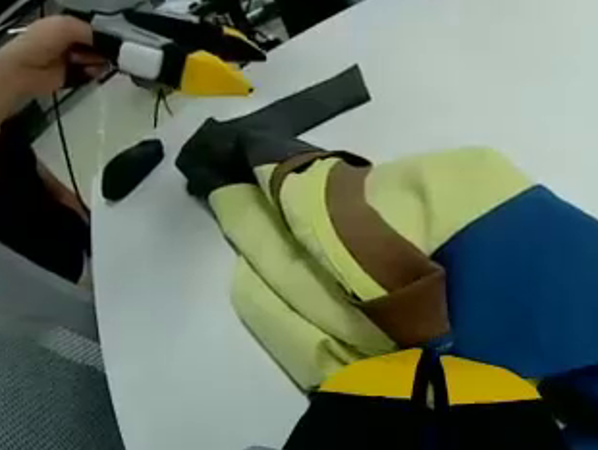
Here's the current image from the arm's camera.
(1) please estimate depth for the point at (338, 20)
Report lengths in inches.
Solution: 23.8 in
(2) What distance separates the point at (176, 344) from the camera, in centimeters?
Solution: 25.6 cm
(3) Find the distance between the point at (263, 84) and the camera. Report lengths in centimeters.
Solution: 51.6 cm
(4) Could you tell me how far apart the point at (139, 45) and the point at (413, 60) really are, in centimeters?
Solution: 27.8 cm
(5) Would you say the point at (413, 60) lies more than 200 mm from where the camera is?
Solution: Yes
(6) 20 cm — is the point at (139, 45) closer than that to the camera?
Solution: No
